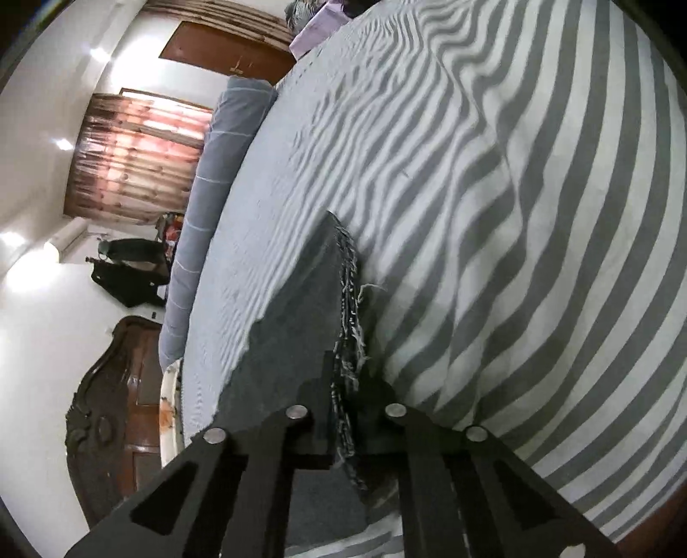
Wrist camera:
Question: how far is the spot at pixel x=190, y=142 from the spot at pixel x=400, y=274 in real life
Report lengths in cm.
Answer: Around 364 cm.

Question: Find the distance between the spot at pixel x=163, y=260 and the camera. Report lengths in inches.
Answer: The camera is 85 in from the spot at pixel x=163, y=260.

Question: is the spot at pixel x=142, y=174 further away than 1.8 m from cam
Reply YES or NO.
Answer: YES

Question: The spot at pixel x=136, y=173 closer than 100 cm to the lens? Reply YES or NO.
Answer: NO

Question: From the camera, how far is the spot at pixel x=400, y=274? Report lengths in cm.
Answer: Estimated at 10 cm.

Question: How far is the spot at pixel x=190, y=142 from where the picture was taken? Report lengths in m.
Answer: 2.55 m, roughly.

